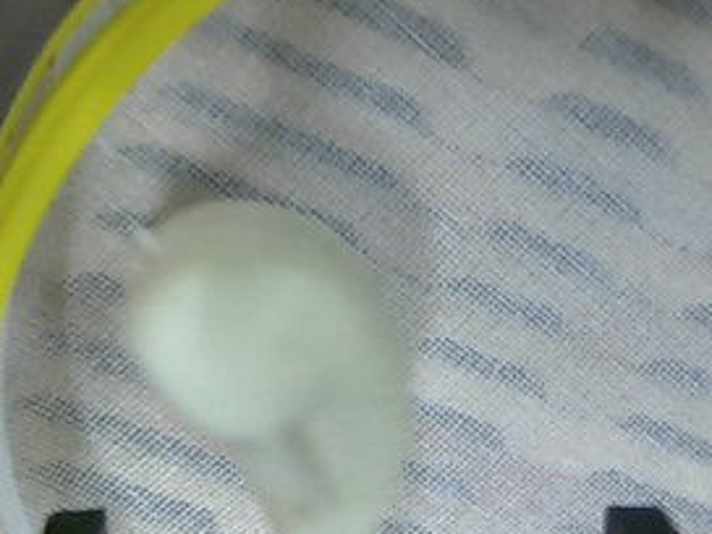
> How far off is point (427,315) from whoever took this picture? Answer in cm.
25.2 centimeters
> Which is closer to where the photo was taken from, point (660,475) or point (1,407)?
point (1,407)
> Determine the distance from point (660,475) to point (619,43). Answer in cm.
9.9 centimeters
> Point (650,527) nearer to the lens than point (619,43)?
yes
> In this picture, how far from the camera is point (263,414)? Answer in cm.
24.9 centimeters
